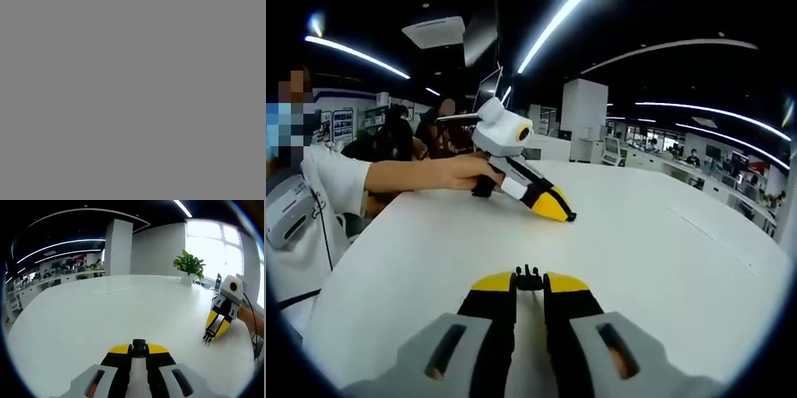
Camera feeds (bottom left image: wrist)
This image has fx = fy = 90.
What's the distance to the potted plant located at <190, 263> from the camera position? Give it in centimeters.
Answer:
Looking through the camera, the potted plant located at <190, 263> is about 68.3 centimeters away.
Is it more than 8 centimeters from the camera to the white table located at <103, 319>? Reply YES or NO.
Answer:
YES
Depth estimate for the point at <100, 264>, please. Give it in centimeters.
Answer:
Looking through the camera, the point at <100, 264> is about 429.0 centimeters away.
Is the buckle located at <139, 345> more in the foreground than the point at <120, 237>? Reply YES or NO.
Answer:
YES
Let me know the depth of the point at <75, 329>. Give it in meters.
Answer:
From where the picture was taken, the point at <75, 329> is about 0.143 meters away.
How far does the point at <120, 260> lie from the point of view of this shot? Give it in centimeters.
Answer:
The z-distance from the camera to the point at <120, 260> is 247.7 centimeters.
